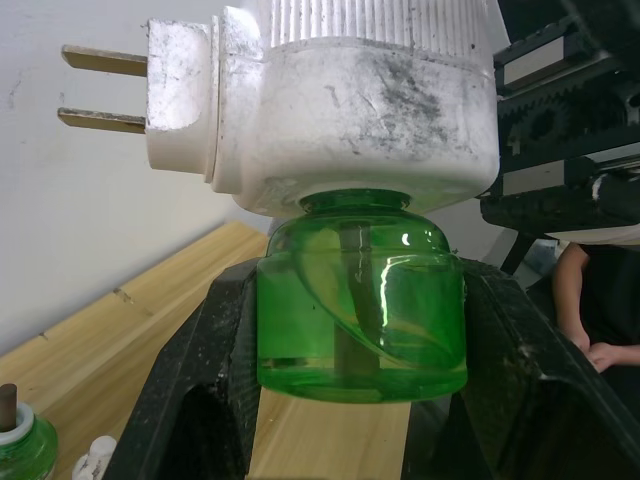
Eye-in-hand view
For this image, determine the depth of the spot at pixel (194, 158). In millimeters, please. The spot at pixel (194, 158) lies at roughly 75 millimetres from the camera.
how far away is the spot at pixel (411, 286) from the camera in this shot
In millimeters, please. From the viewpoint of this photo, the spot at pixel (411, 286) is 70 millimetres away.
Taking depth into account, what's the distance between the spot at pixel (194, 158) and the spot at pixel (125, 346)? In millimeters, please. Measured point to point, the spot at pixel (194, 158) and the spot at pixel (125, 346) are 291 millimetres apart.
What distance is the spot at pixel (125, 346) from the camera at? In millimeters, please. Measured from the camera, the spot at pixel (125, 346) is 313 millimetres away.
